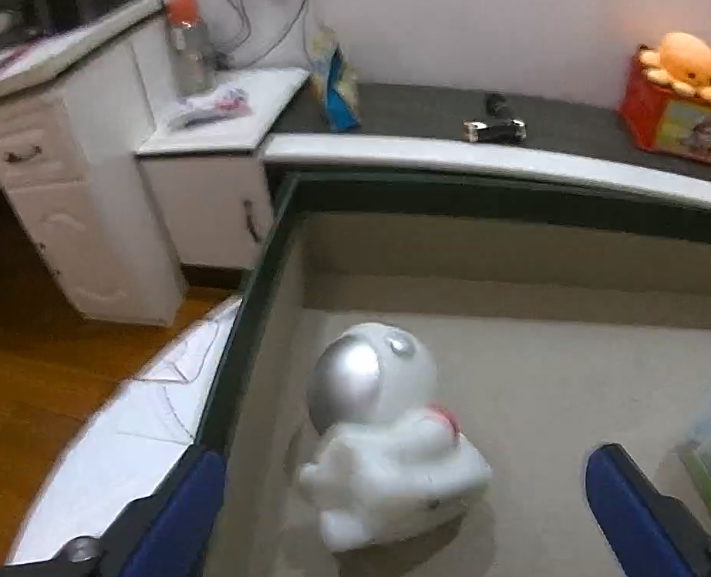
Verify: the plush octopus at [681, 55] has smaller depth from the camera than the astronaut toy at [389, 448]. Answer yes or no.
No.

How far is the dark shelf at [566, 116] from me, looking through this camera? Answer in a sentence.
Measured from the camera, the dark shelf at [566, 116] is 981 mm away.

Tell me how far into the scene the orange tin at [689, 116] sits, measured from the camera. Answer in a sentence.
From where the picture was taken, the orange tin at [689, 116] is about 791 mm away.

